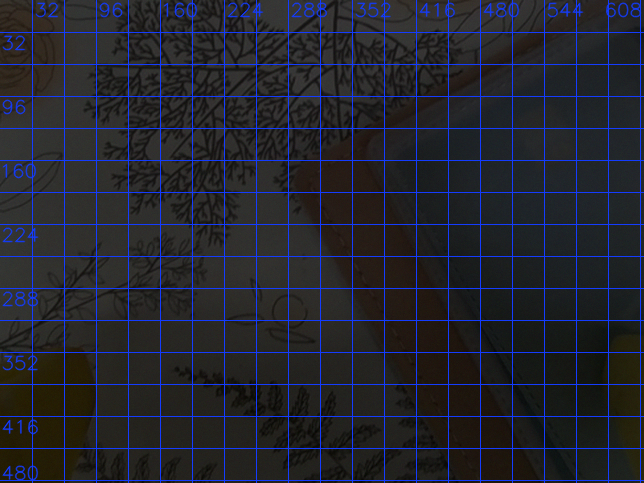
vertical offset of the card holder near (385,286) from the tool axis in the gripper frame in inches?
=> 0.2 up
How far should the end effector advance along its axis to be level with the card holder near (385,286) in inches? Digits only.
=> 0.6
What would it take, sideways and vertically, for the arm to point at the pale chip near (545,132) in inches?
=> 1.5 to the right, 1.4 up
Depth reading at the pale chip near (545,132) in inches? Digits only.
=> 4.0
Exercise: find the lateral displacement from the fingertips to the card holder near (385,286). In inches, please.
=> 0.3 to the right
